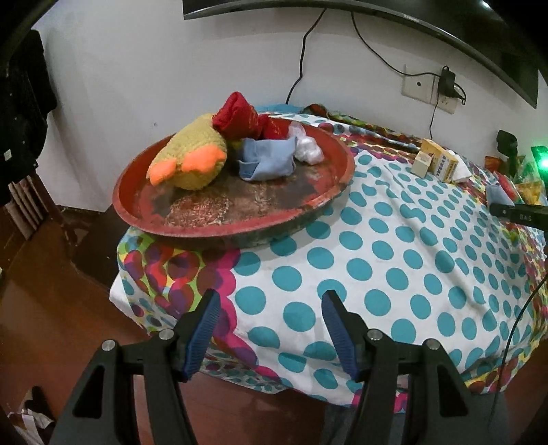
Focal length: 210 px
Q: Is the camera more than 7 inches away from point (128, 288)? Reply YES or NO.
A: YES
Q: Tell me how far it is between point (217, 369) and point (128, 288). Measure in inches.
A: 8.8 inches
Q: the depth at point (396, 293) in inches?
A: 6.1 inches
